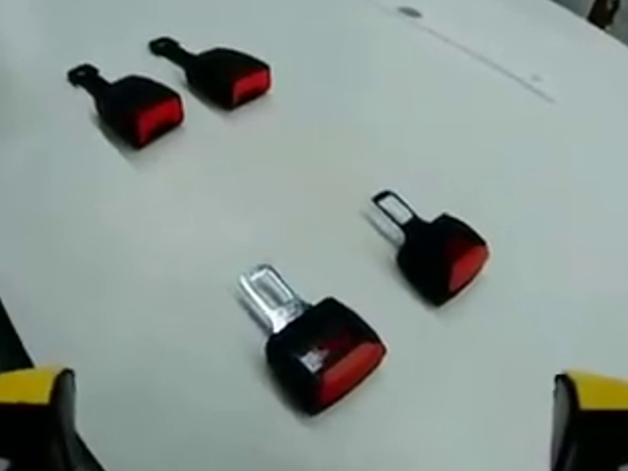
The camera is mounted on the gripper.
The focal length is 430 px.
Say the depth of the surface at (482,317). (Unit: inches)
That's 10.3in.
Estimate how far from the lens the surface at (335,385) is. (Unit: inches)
It's 7.9in away.
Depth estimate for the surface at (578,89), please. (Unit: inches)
20.4in from the camera.
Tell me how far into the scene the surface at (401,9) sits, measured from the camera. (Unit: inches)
I'd say 22.6in.
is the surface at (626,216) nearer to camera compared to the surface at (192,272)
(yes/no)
No
